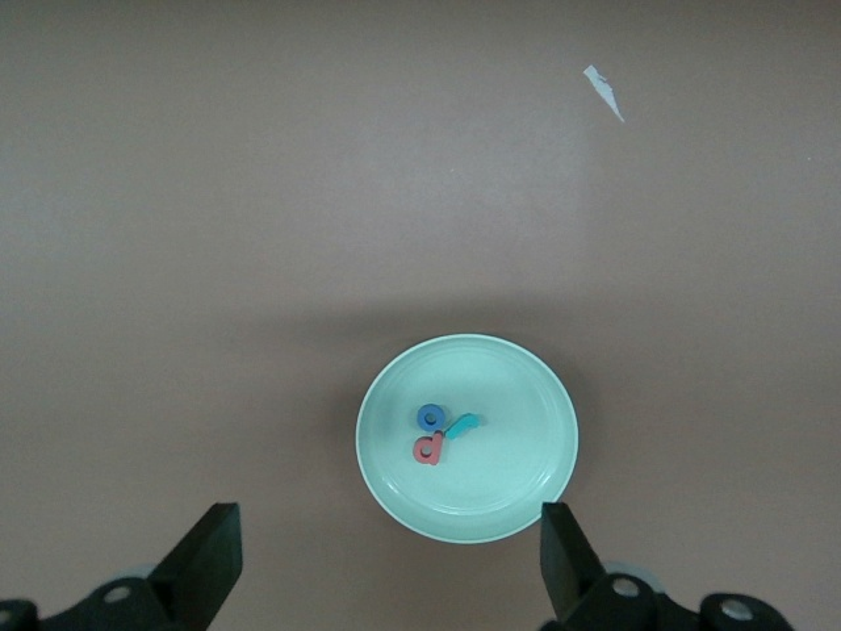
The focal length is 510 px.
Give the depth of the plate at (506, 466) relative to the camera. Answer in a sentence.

From the lens, the plate at (506, 466) is about 0.476 metres away.

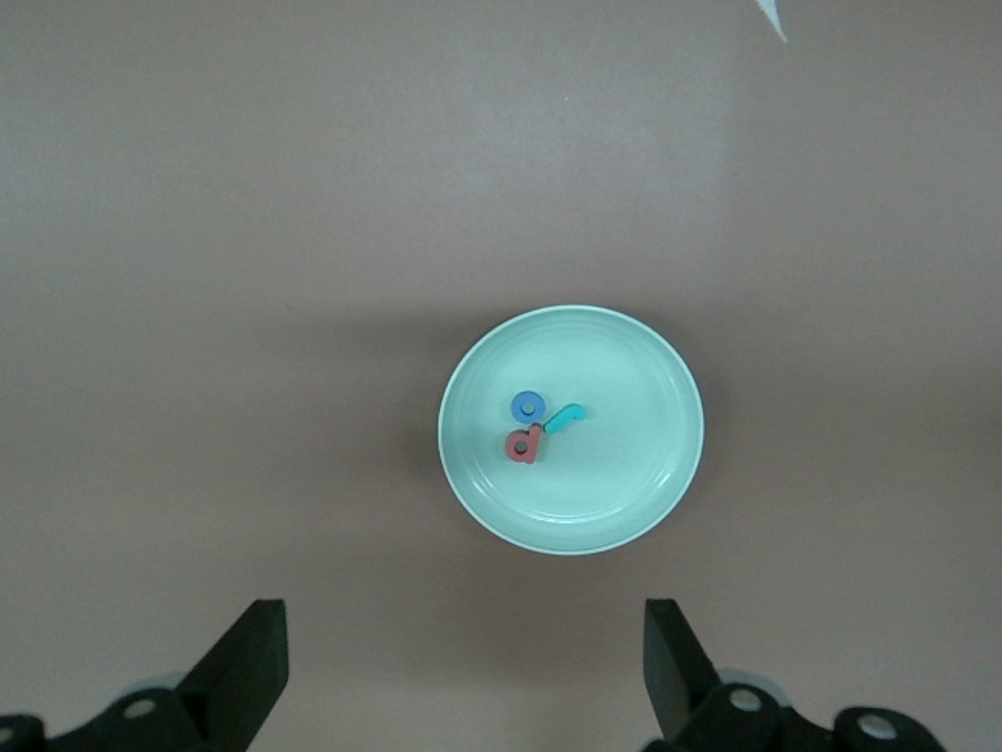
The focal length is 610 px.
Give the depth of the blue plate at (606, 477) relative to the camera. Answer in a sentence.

From the lens, the blue plate at (606, 477) is about 0.482 metres away.

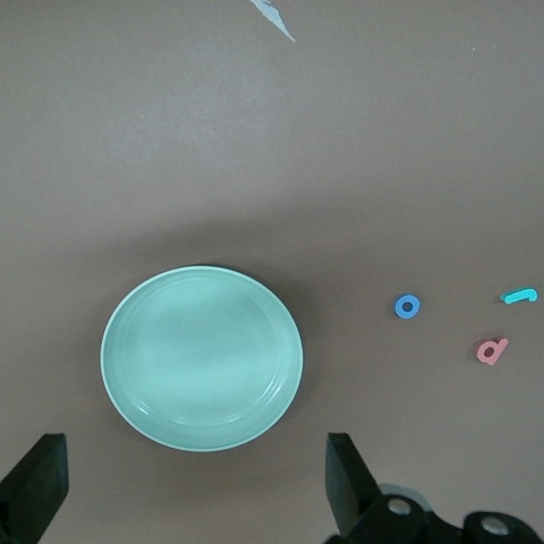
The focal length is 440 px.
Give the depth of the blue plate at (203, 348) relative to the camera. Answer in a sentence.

From the lens, the blue plate at (203, 348) is about 0.448 metres away.

